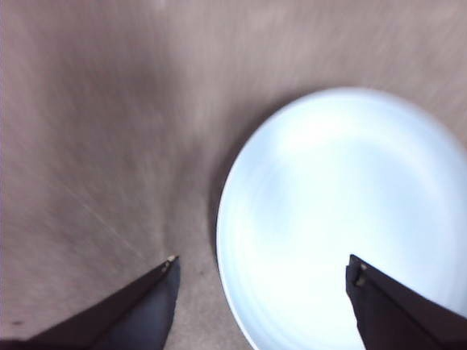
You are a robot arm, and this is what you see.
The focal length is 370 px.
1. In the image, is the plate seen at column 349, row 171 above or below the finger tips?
above
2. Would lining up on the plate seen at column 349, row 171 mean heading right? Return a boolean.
true
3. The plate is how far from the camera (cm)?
27.9 cm
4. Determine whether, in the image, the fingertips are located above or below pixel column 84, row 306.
above
